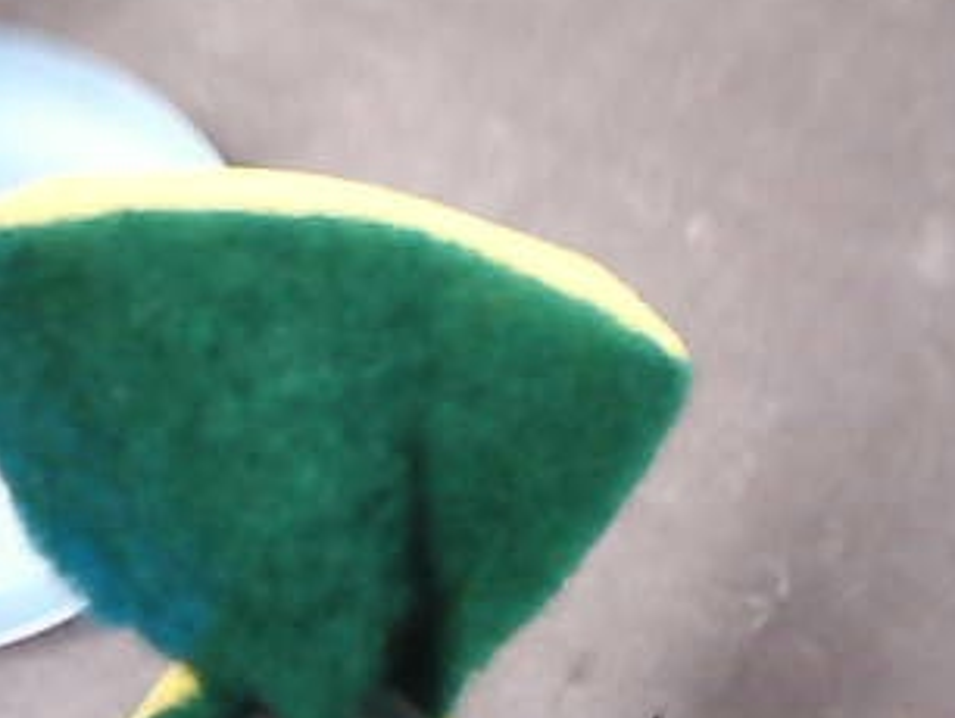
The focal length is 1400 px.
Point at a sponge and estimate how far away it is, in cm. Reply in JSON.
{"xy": [316, 422], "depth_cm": 12.7}
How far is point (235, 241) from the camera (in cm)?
13.0
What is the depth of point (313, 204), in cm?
13.1
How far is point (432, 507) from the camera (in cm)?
13.0
